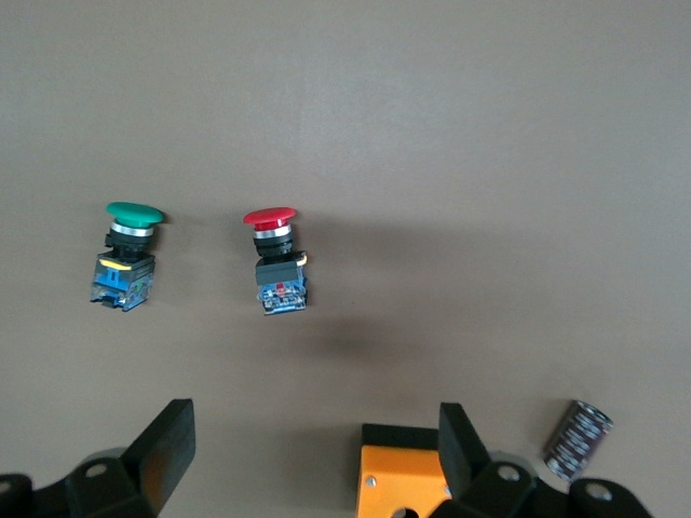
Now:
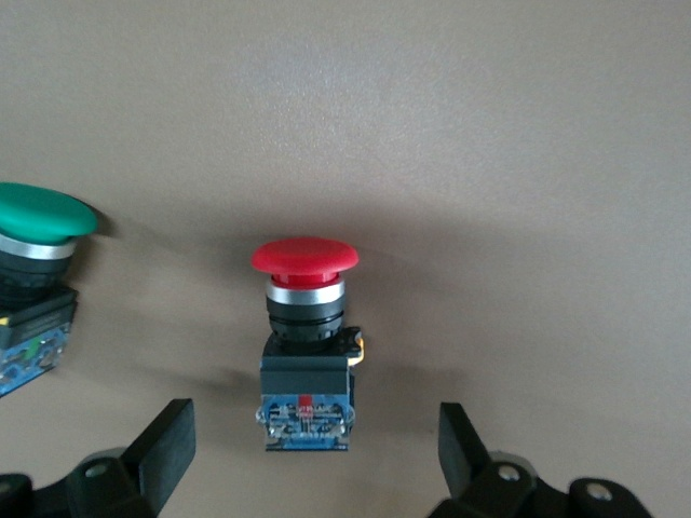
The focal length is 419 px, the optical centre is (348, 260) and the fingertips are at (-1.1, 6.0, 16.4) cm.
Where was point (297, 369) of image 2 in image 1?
[273, 270]
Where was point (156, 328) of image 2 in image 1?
[199, 269]
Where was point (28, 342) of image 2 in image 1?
[137, 281]
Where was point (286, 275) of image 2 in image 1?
[260, 224]
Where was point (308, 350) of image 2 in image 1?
[277, 260]
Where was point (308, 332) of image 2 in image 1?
[275, 251]
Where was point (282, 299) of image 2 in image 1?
[260, 236]
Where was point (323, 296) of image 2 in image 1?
[279, 232]
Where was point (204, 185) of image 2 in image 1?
[213, 189]
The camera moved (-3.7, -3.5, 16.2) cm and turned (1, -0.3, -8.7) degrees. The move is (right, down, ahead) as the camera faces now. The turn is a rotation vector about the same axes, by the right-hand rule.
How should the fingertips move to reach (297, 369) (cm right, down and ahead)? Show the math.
In image 1: (273, 270)
Lens distortion: small
Corrected for the turn = (273, 270) rotated by (-1, 0.3, 8.7) degrees = (274, 266)
Parallax in y = 266 - 369 = -103 px
Pixels from centre = 266 - 260 = 6 px
Depth = (focal length × move down - pixels from centre × move ahead) / parallax = (419 × (-3.5) - 6 × 16.2) / (-103) = (-1466.5 - 97.2) / (-103) = -1563.7 / (-103) = 15.2 cm
Right of the camera = (x - centre x) × depth / focal length = (297 - 348) × 15.2 / 419 = -1.9 cm
Down from the camera = (y - centre y) × depth / focal length = (369 - 260) × 15.2 / 419 = 4.0 cm
Offset = (right, down, depth) - fingertips = (-1.9, 4.0, 15.2) - (-1.1, 6.0, 16.4) = (-0.8, -2.0, -1.2) cm
Would closing now pinch that exact spot? no
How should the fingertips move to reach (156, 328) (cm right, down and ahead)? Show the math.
In image 1: (199, 269)
Lens distortion: small
Corrected for the turn = (199, 269) rotated by (-1, 0.3, 8.7) degrees = (201, 254)
Parallax in y = 254 - 328 = -74 px
Pixels from centre = 254 - 260 = -6 px
Depth = (focal length × move down - pixels from centre × move ahead) / parallax = (419 × (-3.5) - (-6) × 16.2) / (-74) = (-1466.5 - (-97.2)) / (-74) = -1369.3 / (-74) = 18.5 cm
Right of the camera = (x - centre x) × depth / focal length = (156 - 348) × 18.5 / 419 = -8.5 cm
Down from the camera = (y - centre y) × depth / focal length = (328 - 260) × 18.5 / 419 = 3.0 cm
Offset = (right, down, depth) - fingertips = (-8.5, 3.0, 18.5) - (-1.1, 6.0, 16.4) = (-7.4, -3.0, 2.1) cm
Would closing now pinch that exact spot? no
